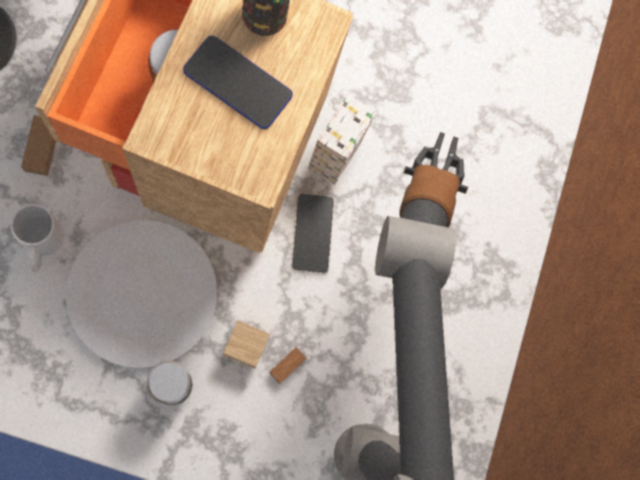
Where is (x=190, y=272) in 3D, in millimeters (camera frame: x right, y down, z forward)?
(-219, 55, 1488)

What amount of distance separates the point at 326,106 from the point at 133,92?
0.37 metres

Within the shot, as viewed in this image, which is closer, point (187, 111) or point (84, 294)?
point (187, 111)

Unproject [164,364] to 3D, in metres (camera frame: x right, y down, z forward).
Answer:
(-0.237, 0.190, 1.342)

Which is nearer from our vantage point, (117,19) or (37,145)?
(117,19)

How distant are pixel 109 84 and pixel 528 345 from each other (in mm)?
811

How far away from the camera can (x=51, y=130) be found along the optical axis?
1.30 meters

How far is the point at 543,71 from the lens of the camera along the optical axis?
64.89 inches

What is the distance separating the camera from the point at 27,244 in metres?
1.39

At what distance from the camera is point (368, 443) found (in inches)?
52.69

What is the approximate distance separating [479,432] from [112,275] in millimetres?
676

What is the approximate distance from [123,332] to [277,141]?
461 mm

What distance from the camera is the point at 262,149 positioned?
121.8 cm

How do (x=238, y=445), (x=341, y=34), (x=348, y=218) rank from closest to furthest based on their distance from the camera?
1. (x=341, y=34)
2. (x=238, y=445)
3. (x=348, y=218)

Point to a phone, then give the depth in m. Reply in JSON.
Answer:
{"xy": [312, 234], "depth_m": 1.526}

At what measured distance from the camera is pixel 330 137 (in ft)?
4.61

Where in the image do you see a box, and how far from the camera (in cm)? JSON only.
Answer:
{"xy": [341, 139], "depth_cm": 140.7}

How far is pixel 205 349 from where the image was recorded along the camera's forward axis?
1.47 m

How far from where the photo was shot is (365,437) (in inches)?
53.12
